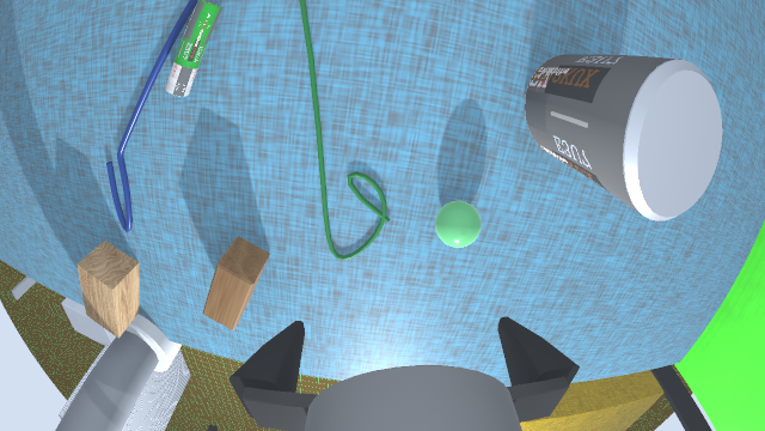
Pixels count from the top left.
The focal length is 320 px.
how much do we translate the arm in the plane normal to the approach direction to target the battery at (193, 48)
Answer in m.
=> left: 0.130m; up: 0.137m
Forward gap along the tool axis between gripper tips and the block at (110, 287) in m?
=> 0.056m
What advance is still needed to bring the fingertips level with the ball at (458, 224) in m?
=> 0.068m
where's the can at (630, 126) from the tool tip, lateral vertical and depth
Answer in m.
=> right: 0.083m; up: 0.099m; back: 0.011m
